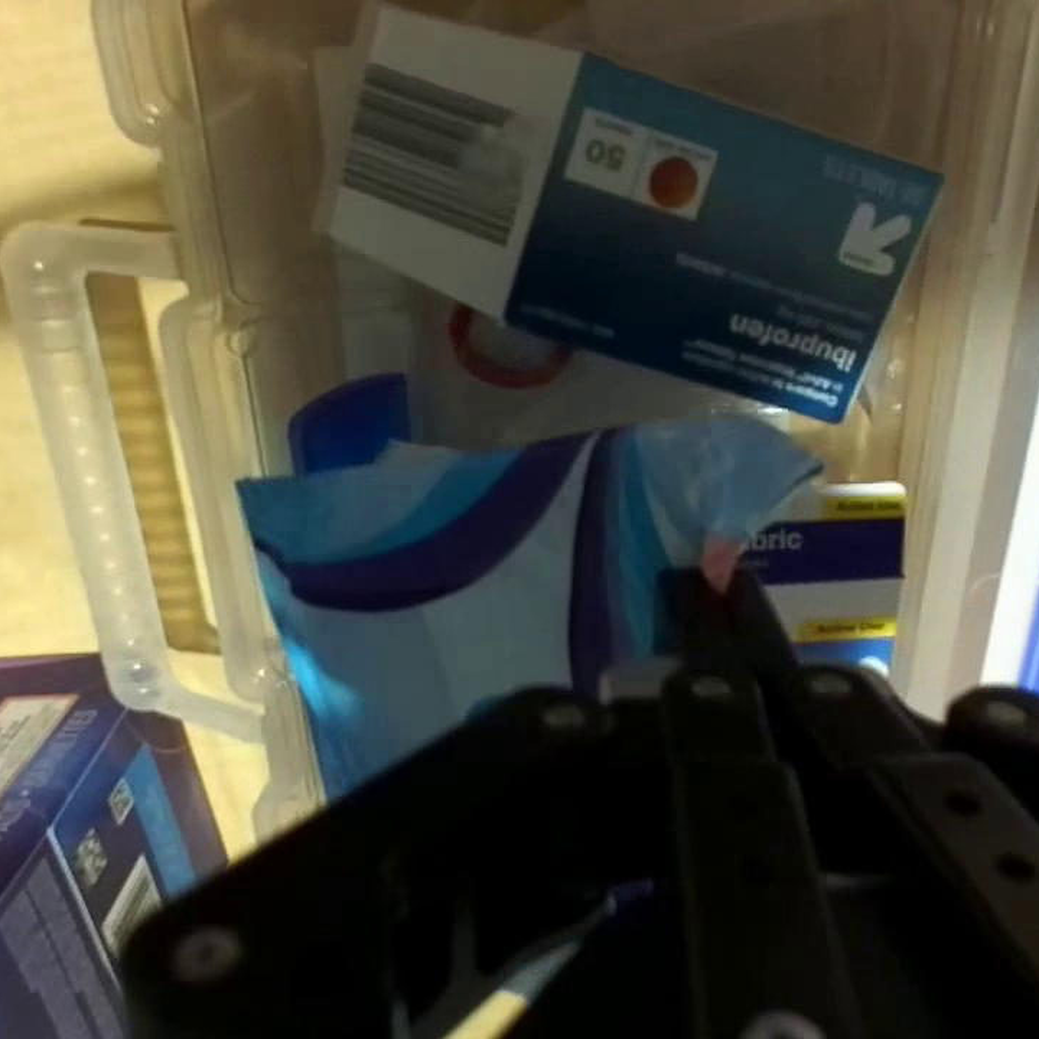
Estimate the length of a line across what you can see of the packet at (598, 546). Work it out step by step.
Real size ≈ 9.3 cm
Endpoints: (280, 643), (808, 483)
Size in the image = √((808 - 280)² + (643 - 483)²) = 552 px
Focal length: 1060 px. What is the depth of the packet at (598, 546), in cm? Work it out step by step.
Distance from the camera = focal length × real size / size in the image = 1060 × 9.3 / 552 = 17.9 cm
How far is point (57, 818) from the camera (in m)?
0.28
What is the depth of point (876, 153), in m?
0.20
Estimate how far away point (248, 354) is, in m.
0.24
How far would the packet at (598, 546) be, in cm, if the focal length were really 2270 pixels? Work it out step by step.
Distance from the camera = focal length × real size / size in the image = 2270 × 9.3 / 552 = 38.2 cm
